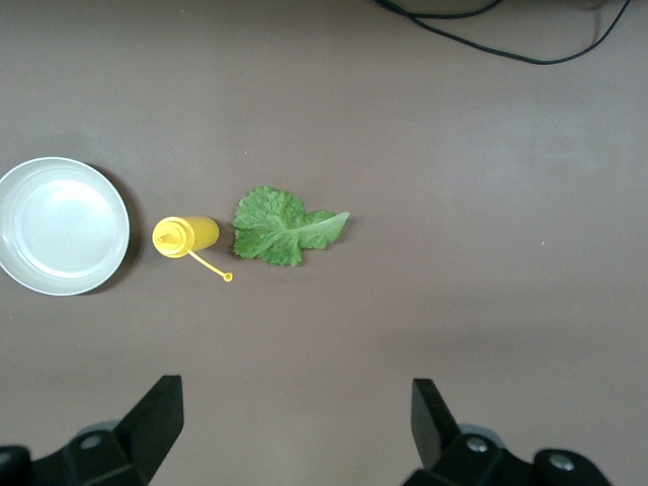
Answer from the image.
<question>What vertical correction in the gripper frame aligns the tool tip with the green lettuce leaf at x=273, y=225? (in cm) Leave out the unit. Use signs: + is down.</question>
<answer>-4.0</answer>
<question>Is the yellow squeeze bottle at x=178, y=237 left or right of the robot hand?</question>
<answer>left</answer>
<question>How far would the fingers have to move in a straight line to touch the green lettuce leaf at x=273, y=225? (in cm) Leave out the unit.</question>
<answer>42.1</answer>
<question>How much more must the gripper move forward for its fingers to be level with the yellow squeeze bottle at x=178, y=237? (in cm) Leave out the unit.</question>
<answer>28.0</answer>
